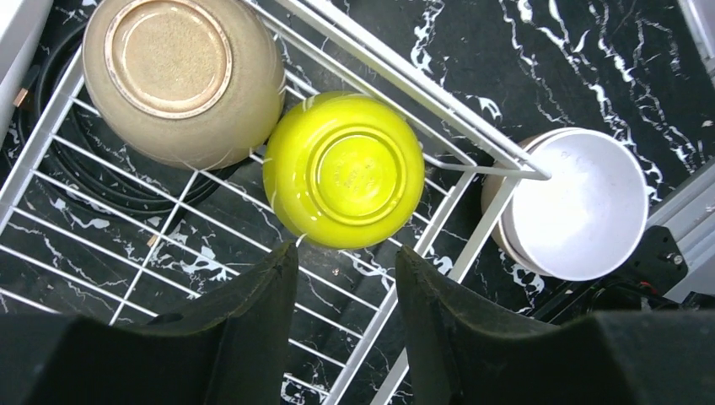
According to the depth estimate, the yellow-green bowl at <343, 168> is 21.5 cm from the camera.
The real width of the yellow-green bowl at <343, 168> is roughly 10.0 cm.
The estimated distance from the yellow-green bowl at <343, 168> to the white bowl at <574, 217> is 21.0 cm.
